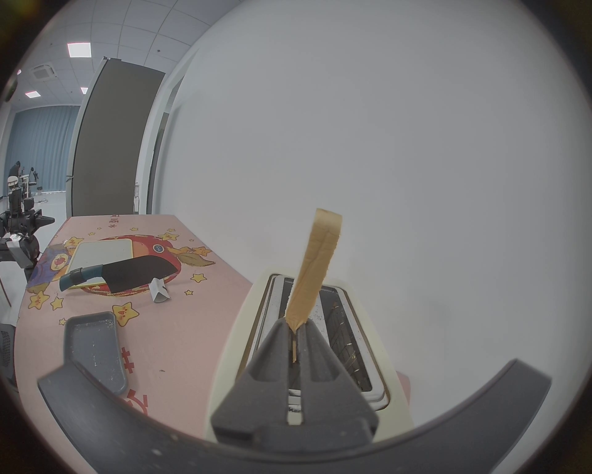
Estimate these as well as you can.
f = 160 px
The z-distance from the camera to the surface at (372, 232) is 25 centimetres.
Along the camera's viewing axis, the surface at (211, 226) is 53 centimetres out.
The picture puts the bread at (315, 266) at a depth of 7 centimetres.
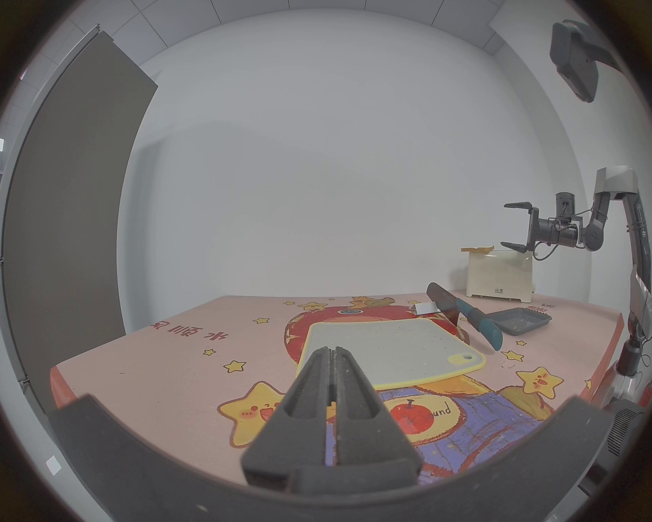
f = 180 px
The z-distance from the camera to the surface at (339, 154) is 61 centimetres.
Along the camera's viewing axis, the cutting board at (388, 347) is 25 centimetres out.
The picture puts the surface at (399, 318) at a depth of 38 centimetres.
